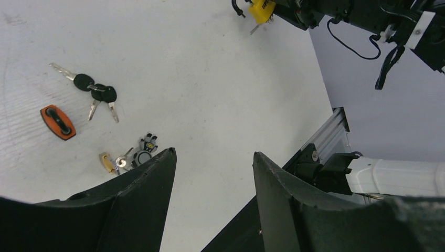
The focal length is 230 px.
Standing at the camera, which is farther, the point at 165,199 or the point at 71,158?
the point at 71,158

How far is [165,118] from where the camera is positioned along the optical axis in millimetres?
385

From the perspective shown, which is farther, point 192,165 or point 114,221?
point 192,165

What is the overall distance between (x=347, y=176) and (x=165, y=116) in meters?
0.376

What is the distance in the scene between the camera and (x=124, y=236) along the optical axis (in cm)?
7.5

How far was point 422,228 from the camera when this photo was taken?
1.20 inches

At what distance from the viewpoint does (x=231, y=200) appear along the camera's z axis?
1.532 ft

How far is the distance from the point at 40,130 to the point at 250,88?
0.378 m

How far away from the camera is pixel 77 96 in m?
0.308

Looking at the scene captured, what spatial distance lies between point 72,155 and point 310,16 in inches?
16.24

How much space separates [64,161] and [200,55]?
0.919ft

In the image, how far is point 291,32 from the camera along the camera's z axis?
0.596 metres

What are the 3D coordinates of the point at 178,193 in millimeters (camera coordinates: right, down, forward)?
(-75, 112, 396)

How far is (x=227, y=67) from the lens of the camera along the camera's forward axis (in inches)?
18.36

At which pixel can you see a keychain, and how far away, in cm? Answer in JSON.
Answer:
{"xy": [128, 158], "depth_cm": 34.8}

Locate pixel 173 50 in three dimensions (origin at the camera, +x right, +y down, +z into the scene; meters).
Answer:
(-0.083, -0.135, 0.394)

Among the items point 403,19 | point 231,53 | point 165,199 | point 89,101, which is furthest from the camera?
point 231,53

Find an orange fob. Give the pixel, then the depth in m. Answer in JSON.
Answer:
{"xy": [58, 122], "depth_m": 0.239}

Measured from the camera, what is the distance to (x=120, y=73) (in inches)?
13.49
